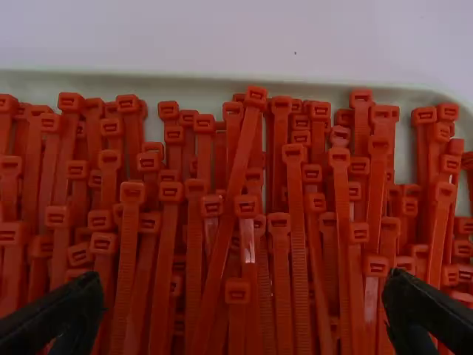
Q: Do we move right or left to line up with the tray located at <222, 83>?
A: The answer is left.
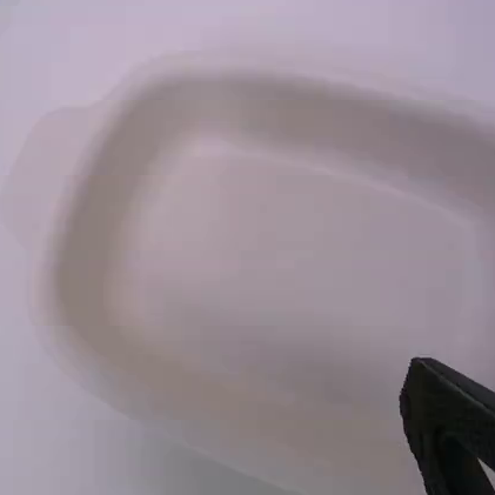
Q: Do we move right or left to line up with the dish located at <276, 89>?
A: The answer is right.
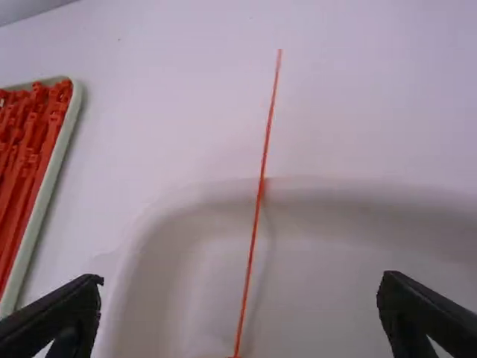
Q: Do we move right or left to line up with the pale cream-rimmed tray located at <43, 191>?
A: The answer is left.
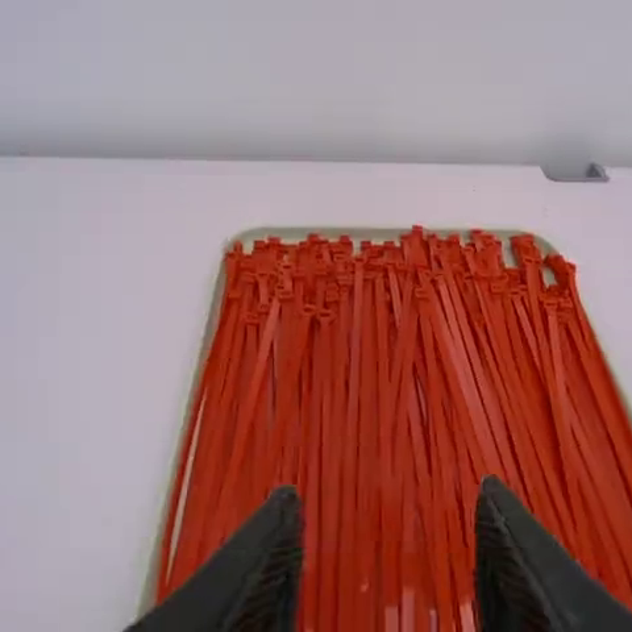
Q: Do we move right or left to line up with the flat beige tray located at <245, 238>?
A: The answer is left.
